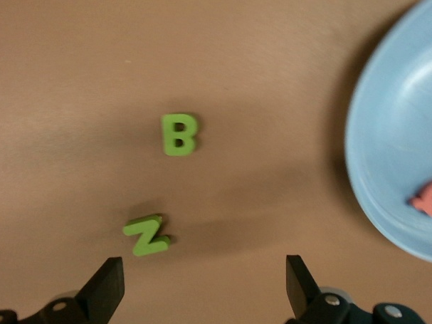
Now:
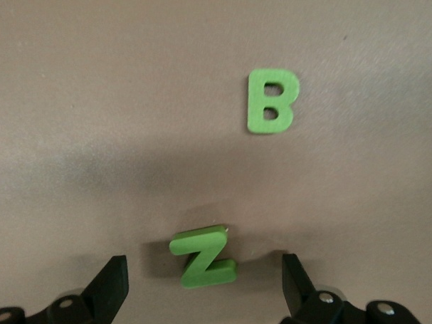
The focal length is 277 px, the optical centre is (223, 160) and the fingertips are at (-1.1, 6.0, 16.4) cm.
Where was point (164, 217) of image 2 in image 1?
[118, 211]
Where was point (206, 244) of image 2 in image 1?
[146, 228]
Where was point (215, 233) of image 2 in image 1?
[151, 221]
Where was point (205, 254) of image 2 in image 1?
[146, 234]
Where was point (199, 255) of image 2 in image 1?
[142, 235]
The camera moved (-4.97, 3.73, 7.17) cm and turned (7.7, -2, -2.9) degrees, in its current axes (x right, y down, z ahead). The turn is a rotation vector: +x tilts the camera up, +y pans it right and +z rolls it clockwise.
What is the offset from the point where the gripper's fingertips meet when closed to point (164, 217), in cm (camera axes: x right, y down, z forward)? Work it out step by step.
In image 1: (118, 211)
Lens distortion: small
With the camera's turn undone = (118, 211) rotated by (-7.7, 2, 2.9) degrees = (122, 244)
Disparity in x = 122 - 164 = -42 px
Pixels from centre = 122 - 223 = -101 px
Depth = (focal length × move right - pixels from centre × move ahead) / disparity = (277 × (-4.97) - (-101) × 7.17) / (-42) = (-1376.69 - (-724.17)) / (-42) = -652.52 / (-42) = 15.5 cm
Right of the camera = (x - centre x) × depth / focal length = (164 - 223) × 15.5 / 277 = -3.3 cm
Down from the camera = (y - centre y) × depth / focal length = (217 - 160) × 15.5 / 277 = 3.2 cm
Offset = (right, down, depth) - fingertips = (-3.3, 3.2, 15.5) - (-1.1, 6.0, 16.4) = (-2.2, -2.8, -0.9) cm
Would the fingertips close on that exact spot? no
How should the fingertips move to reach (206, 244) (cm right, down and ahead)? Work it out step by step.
In image 1: (146, 228)
Lens distortion: small
With the camera's turn undone = (146, 228) rotated by (-7.7, 2, 2.9) degrees = (149, 264)
Disparity in x = 149 - 206 = -57 px
Pixels from centre = 149 - 223 = -74 px
Depth = (focal length × move right - pixels from centre × move ahead) / disparity = (277 × (-4.97) - (-74) × 7.17) / (-57) = (-1376.69 - (-530.58)) / (-57) = -846.11 / (-57) = 14.8 cm
Right of the camera = (x - centre x) × depth / focal length = (206 - 223) × 14.8 / 277 = -0.9 cm
Down from the camera = (y - centre y) × depth / focal length = (244 - 160) × 14.8 / 277 = 4.5 cm
Offset = (right, down, depth) - fingertips = (-0.9, 4.5, 14.8) - (-1.1, 6.0, 16.4) = (0.2, -1.5, -1.6) cm
Would the fingertips close on that exact spot? maybe
